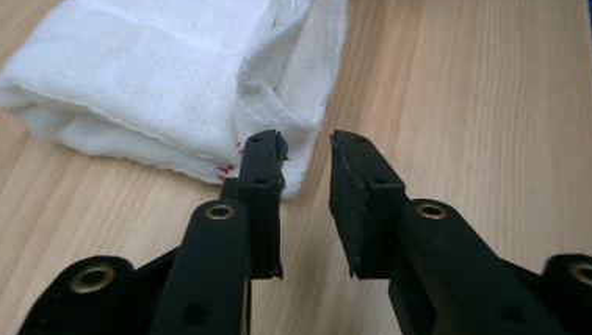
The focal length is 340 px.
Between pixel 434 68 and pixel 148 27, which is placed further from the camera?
pixel 434 68

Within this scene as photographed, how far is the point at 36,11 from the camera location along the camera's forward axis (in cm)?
19.4

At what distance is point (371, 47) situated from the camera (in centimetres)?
17.5

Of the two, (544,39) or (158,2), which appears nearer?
(158,2)

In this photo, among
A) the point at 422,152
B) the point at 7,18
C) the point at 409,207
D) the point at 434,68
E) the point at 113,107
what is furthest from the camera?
the point at 7,18

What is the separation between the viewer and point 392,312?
4.61 inches

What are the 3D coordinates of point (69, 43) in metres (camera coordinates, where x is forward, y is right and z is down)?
(0.130, -0.089, -0.049)

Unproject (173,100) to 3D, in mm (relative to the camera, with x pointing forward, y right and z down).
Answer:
(128, -47, -26)

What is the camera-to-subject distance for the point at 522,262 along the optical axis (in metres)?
0.124

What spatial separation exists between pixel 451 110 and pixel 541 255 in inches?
2.67

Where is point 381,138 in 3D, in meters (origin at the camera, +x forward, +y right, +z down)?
(0.149, 0.037, -0.013)

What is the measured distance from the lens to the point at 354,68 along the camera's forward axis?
169 millimetres

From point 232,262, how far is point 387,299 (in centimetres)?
7.9

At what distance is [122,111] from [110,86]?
0.035 feet

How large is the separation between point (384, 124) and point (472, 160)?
0.127 ft

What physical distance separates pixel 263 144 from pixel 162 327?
0.056 meters

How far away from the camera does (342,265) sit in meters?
0.125

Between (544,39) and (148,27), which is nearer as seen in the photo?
(148,27)

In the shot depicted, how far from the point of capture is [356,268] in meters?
0.084

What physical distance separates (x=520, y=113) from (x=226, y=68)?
0.130 metres

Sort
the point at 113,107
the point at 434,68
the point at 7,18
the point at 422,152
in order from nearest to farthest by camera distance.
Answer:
the point at 113,107 < the point at 422,152 < the point at 434,68 < the point at 7,18

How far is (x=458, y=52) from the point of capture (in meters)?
0.172

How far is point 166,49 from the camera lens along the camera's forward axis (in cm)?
13.6
